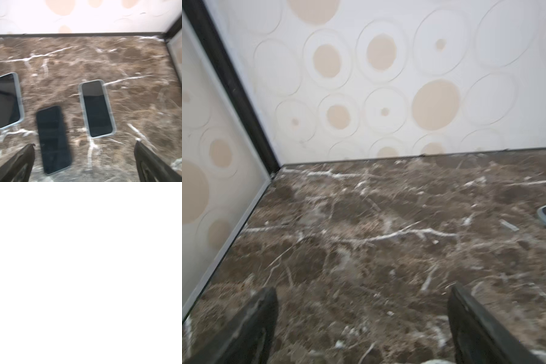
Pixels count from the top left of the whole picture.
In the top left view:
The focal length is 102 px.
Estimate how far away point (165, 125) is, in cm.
28.0
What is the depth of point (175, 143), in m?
0.265
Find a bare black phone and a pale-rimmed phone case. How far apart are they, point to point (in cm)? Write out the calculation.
Bare black phone: pixel (53, 139), depth ≈ 26.6 cm
Pale-rimmed phone case: pixel (6, 101), depth ≈ 29.0 cm
Difference in the image plane ≈ 16.7 cm
Depth difference = 29.0 - 26.6 = 2.4 cm
Total distance = √(difference in the image plane² + depth difference²) = √(16.7² + 2.4²) = 16.9 cm
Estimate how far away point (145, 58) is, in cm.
35.4
